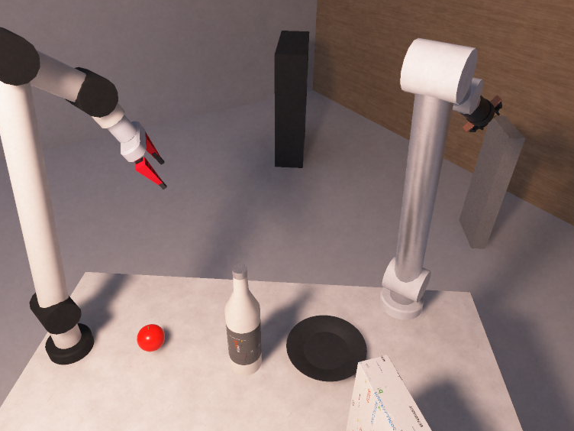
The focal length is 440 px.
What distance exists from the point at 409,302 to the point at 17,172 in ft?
3.08

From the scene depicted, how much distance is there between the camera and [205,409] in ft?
3.12

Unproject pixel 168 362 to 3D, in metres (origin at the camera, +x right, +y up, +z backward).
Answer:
(-0.282, -0.350, -1.047)

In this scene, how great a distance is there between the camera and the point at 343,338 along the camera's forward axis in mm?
1105

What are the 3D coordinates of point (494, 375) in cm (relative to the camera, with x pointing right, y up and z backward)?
(48.9, -37.7, -102.9)

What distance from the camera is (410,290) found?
1.11 meters

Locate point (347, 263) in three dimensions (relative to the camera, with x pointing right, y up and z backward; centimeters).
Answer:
(34.1, -26.8, -245.6)

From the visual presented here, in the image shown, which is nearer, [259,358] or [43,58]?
[43,58]

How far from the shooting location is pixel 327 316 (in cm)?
114.5

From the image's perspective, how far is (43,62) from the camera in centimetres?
75.8

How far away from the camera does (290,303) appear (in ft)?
3.95

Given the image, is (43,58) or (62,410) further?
(62,410)

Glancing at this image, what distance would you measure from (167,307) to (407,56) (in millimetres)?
863

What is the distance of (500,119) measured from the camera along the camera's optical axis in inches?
92.13

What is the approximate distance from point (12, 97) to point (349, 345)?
0.87 metres

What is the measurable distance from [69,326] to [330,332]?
616mm

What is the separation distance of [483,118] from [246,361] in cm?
91.6

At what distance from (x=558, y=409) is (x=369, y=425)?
147.4 centimetres

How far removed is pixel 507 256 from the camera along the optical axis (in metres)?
2.52

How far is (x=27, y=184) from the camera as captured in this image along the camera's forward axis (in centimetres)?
81.2
